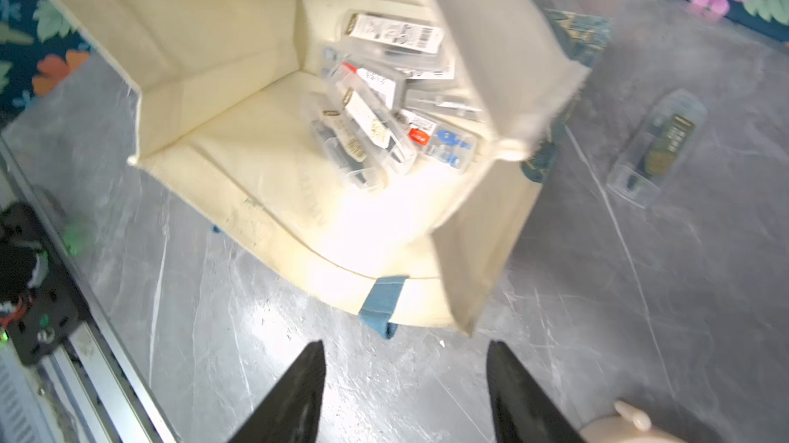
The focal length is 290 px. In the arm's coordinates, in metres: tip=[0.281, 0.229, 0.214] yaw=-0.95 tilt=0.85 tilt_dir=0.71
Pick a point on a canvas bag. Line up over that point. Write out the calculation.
Canvas bag: pixel (221, 75)
Going straight down, the gripper lands at: (415, 332)
Error right in the image ≈ -0.146 m
Error up in the image ≈ 0.176 m
Image right, in the arm's axes = (cos(yaw), sin(yaw)) = (cos(-0.95), sin(-0.95)) = (0.582, -0.813)
Image up, in the arm's axes = (-sin(yaw), cos(yaw)) = (0.813, 0.582)
Move = error right × image right + error up × image up = -0.146 × (0.582, -0.813) + 0.176 × (0.813, 0.582) = (0.058, 0.221) m
Goal = tip + move = (0.281, 0.229) + (0.058, 0.221) = (0.339, 0.450) m
Length of the move = √(0.058² + 0.221²) = 0.228 m
Lined up already (within 0.02 m)? 0.228 ≥ 0.02, so no
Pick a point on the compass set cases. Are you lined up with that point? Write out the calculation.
Compass set cases: pixel (364, 120)
Going straight down, the gripper lands at: (415, 332)
Error right in the image ≈ -0.048 m
Error up in the image ≈ 0.189 m
Image right, in the arm's axes = (cos(yaw), sin(yaw)) = (cos(-0.95), sin(-0.95)) = (0.582, -0.813)
Image up, in the arm's axes = (-sin(yaw), cos(yaw)) = (0.813, 0.582)
Move = error right × image right + error up × image up = -0.048 × (0.582, -0.813) + 0.189 × (0.813, 0.582) = (0.126, 0.149) m
Goal = tip + move = (0.281, 0.229) + (0.126, 0.149) = (0.407, 0.378) m
Length of the move = √(0.126² + 0.149²) = 0.195 m
Lined up (within 0.02 m)? 0.195 ≥ 0.02, so no
